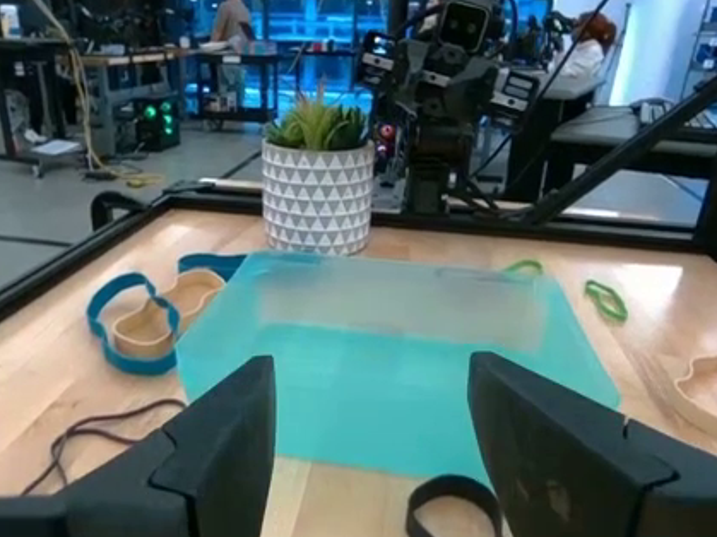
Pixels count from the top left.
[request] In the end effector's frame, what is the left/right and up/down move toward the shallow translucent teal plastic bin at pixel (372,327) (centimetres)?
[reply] 3.6 cm right, 15.5 cm down.
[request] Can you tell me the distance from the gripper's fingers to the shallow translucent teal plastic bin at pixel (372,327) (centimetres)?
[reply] ~38.1 cm.
